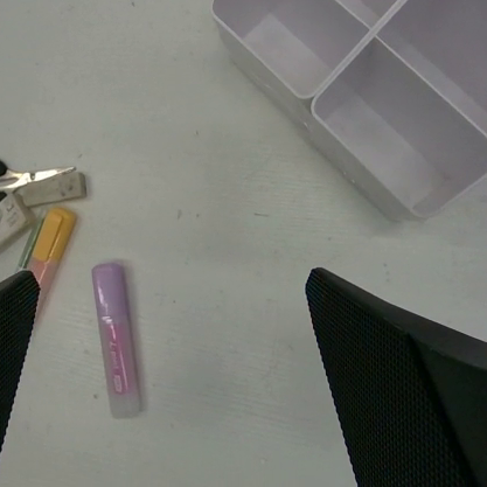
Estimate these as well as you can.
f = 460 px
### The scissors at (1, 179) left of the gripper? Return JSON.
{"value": true}

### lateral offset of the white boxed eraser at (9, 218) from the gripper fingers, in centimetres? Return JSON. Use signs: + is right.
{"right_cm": -13.8}

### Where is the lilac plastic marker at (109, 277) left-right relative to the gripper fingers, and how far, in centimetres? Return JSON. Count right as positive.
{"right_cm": -5.1}

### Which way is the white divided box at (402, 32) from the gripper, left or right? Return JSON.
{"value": "right"}

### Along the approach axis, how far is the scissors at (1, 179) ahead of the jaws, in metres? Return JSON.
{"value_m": 0.201}

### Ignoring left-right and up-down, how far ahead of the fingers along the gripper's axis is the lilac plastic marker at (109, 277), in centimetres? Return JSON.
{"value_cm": 10.9}

